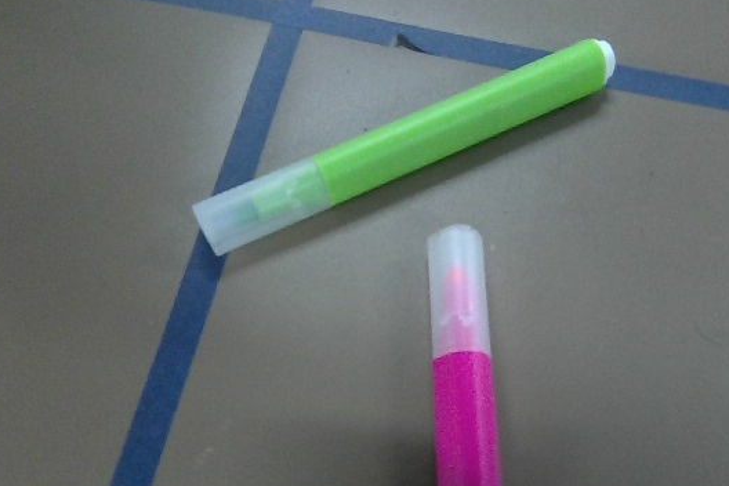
Q: Does the green pen at 303,189 stretch wider than 3.6 cm? Answer yes or no.
A: no
Q: How much distance separates the camera from the green pen at 303,189, in centimetres?
A: 17.6
Q: Give the true size of the green pen at 303,189 along its longest axis. Give it in centimetres.
A: 13.0
